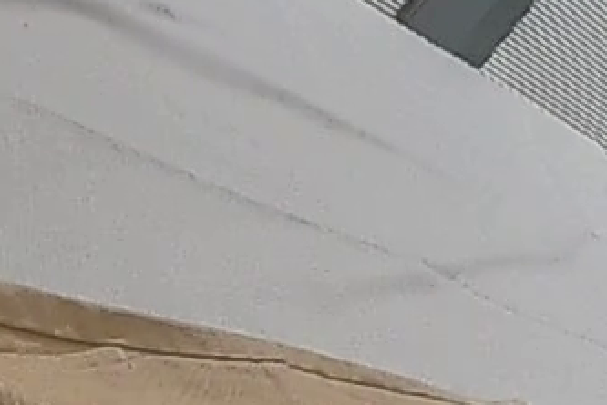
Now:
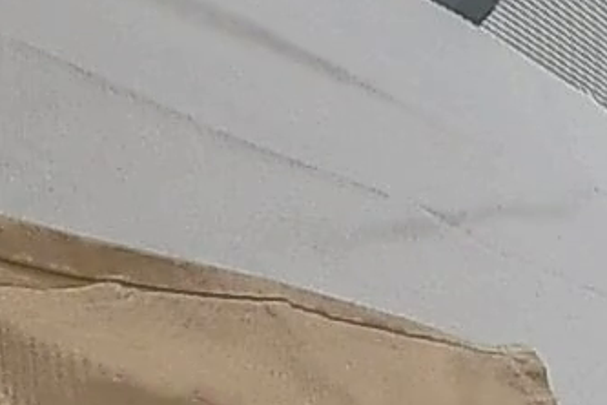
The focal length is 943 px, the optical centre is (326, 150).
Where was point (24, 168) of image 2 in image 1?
[28, 230]
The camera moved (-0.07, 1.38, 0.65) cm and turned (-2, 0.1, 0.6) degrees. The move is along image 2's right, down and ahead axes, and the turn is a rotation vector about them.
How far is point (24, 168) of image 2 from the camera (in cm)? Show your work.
Same point in image 1: (28, 230)
Lens distortion: too large to triangulate
Depth by eye ≈ 37.3 cm
